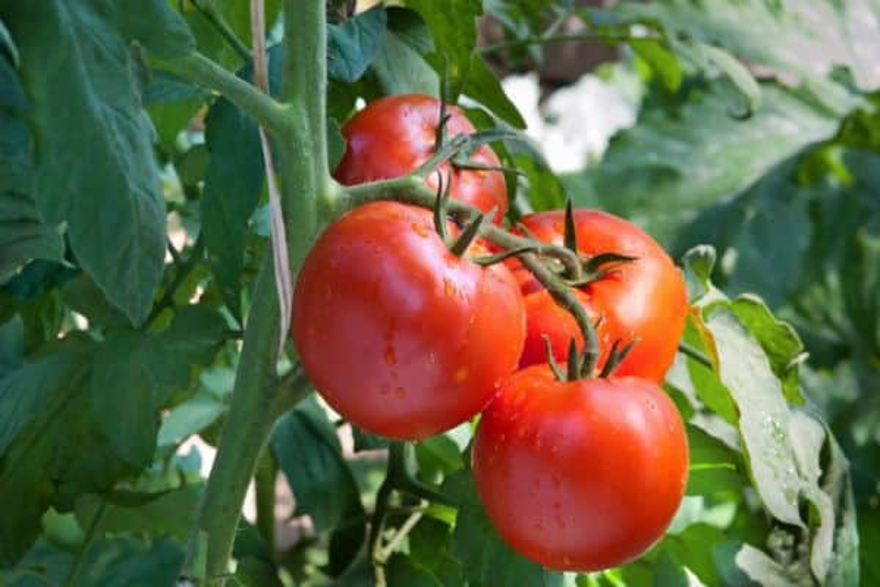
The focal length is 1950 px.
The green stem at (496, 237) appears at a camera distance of 62 centimeters.
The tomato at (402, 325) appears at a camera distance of 59 centimeters.
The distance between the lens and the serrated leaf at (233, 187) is 66 centimeters.
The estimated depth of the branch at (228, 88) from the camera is 62 centimeters.
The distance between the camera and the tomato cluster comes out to 60 centimeters.
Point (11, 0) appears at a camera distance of 55 centimeters.
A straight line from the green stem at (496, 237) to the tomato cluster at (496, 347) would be 4 centimeters long.
